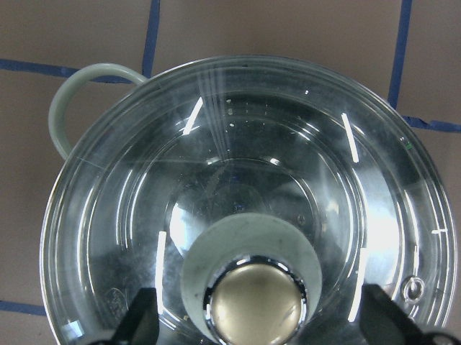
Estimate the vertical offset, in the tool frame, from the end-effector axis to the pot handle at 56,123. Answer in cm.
Up by 8.2cm

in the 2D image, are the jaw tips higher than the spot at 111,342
Yes

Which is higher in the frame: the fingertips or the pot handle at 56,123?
The pot handle at 56,123

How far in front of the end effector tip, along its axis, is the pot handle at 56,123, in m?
0.055m

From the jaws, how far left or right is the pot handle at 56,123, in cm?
Left by 12.0cm

